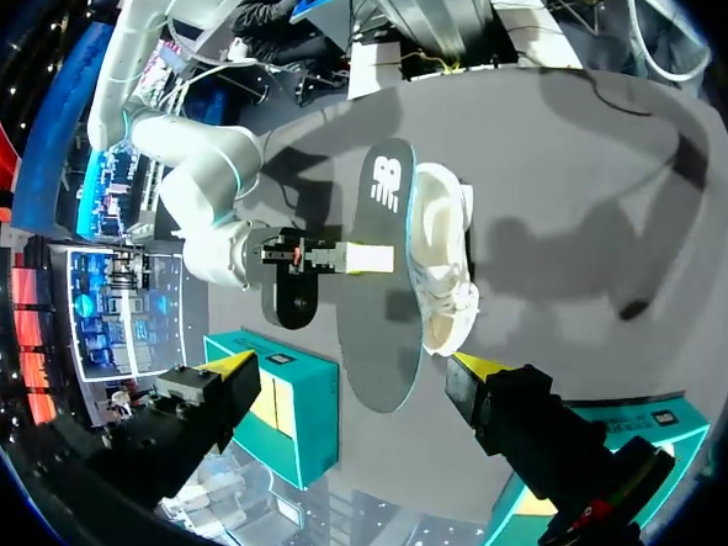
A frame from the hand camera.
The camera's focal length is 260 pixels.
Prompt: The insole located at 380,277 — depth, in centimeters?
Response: approx. 23.0 cm

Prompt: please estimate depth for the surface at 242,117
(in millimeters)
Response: approx. 2139 mm

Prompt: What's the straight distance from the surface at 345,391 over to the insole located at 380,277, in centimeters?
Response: approx. 39.4 cm

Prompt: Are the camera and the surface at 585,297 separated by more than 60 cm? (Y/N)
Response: N

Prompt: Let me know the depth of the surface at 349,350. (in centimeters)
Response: approx. 24.6 cm

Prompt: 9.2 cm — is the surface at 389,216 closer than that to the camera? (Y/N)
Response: N

